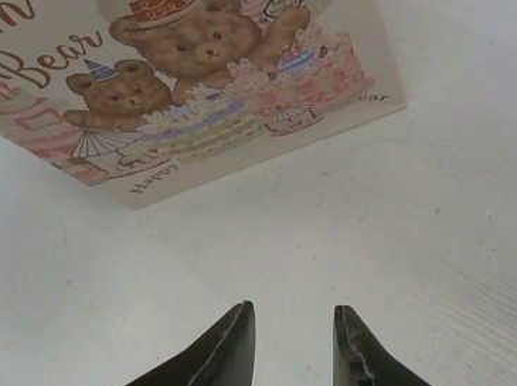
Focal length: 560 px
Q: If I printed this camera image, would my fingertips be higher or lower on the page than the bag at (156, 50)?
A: lower
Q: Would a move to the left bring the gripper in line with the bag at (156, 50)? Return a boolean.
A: true
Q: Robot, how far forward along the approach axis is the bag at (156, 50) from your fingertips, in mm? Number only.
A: 149
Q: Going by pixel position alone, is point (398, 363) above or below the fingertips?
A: below
